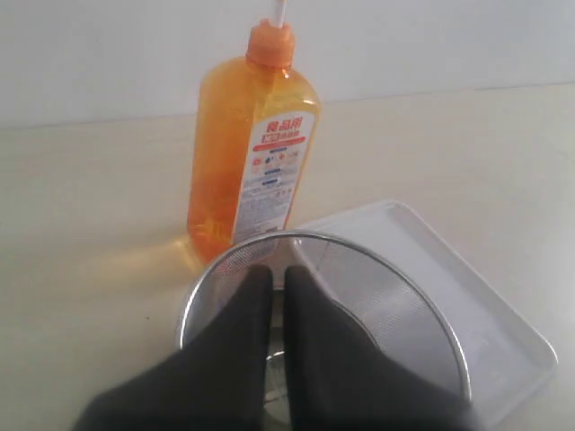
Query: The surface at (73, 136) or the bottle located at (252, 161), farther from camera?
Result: The surface at (73, 136).
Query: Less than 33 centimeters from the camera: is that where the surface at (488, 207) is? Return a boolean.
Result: False
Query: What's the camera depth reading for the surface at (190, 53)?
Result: Approximately 58 centimeters.
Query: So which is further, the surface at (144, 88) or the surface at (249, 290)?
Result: The surface at (144, 88).
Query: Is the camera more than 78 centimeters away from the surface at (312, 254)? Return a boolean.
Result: False
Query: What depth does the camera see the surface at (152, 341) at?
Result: Approximately 39 centimeters.
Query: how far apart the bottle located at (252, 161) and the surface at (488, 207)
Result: Approximately 43 centimeters.
